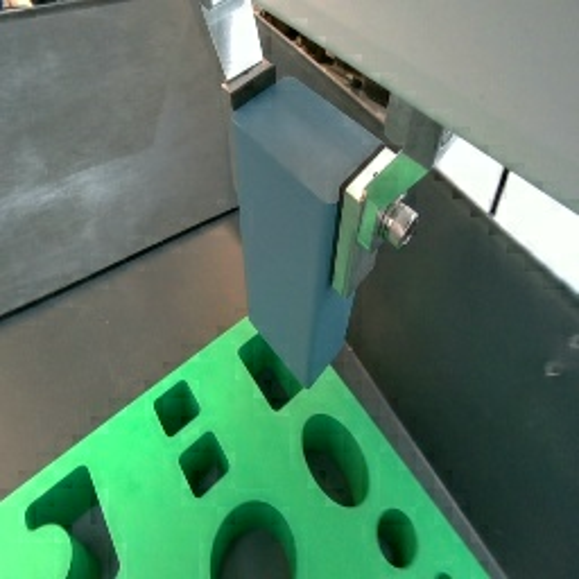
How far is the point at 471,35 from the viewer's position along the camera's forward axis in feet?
0.21

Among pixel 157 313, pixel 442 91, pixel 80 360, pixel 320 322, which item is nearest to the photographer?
pixel 442 91

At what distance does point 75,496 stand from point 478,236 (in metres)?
0.31

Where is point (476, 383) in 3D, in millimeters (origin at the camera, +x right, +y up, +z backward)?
(144, -53, -261)

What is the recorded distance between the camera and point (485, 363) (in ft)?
0.83

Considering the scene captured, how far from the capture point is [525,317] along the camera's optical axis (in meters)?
0.23

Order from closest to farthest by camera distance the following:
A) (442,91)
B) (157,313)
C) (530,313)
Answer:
1. (442,91)
2. (530,313)
3. (157,313)

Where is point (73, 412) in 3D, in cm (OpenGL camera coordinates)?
(-18.2, -8.0, -30.3)

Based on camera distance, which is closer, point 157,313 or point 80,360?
point 80,360

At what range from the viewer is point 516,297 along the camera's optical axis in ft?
0.76

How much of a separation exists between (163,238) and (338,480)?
0.891ft

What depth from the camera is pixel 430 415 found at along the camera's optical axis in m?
0.29

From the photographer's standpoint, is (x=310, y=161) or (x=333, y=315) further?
(x=333, y=315)

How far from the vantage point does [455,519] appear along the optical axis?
0.914ft

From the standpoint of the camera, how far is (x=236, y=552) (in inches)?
9.95

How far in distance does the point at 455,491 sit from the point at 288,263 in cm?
23.6

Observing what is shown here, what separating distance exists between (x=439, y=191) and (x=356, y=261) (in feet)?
0.55

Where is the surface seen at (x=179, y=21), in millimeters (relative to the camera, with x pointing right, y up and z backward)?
(-123, 240, -418)

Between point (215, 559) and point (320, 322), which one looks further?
point (215, 559)

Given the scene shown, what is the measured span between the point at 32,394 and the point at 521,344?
0.39 metres

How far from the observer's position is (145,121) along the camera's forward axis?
1.317ft

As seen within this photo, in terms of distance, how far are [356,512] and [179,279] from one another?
25.3 centimetres

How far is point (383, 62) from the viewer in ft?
0.25
